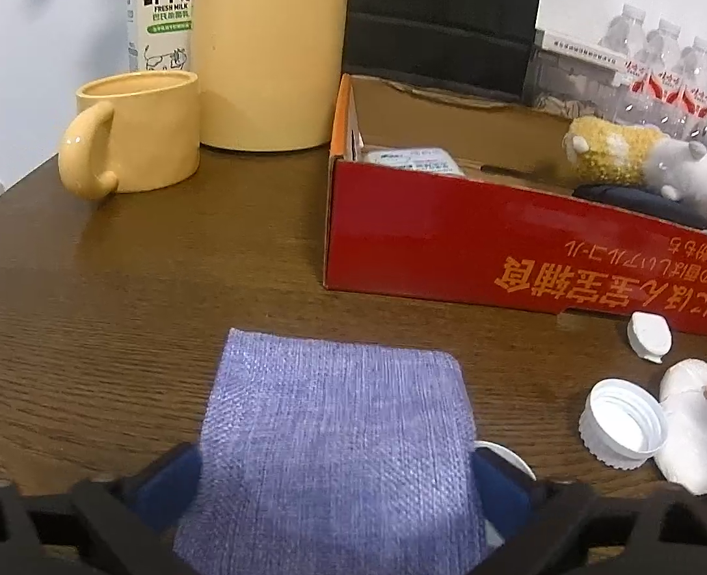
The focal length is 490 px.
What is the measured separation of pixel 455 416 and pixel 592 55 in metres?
0.452

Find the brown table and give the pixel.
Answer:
[47,304]

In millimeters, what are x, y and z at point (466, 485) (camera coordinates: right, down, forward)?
(37, 62, 143)

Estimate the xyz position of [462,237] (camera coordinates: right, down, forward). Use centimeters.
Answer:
(5.2, -2.4, 22.7)

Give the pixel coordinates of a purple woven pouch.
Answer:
[333, 441]

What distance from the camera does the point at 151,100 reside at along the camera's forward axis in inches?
11.73

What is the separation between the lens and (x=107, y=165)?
1.015ft

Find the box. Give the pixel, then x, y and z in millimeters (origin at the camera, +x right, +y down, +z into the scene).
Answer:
[502,246], at (72, -21, 228)

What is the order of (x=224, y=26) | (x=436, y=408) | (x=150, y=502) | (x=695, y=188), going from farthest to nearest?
(x=224, y=26) > (x=695, y=188) > (x=436, y=408) > (x=150, y=502)

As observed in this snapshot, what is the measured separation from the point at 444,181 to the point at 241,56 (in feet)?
0.808

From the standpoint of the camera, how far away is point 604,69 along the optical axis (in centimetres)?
44.9

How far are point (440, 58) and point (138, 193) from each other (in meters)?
0.357

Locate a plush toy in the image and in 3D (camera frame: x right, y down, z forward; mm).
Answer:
(651, 164), at (226, -98, 312)

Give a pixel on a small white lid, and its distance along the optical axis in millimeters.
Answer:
(650, 335), 233 millimeters

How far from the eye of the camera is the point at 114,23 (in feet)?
1.878

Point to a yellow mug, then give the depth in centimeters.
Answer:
(138, 135), 30.6 centimeters

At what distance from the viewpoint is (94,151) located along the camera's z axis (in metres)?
0.278

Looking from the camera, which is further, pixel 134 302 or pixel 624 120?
pixel 624 120

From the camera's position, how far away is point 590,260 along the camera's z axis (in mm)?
231

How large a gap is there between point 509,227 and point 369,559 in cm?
16.1

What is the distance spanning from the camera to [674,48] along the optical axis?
20.14 inches

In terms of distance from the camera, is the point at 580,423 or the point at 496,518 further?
the point at 580,423

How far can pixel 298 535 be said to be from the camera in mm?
129
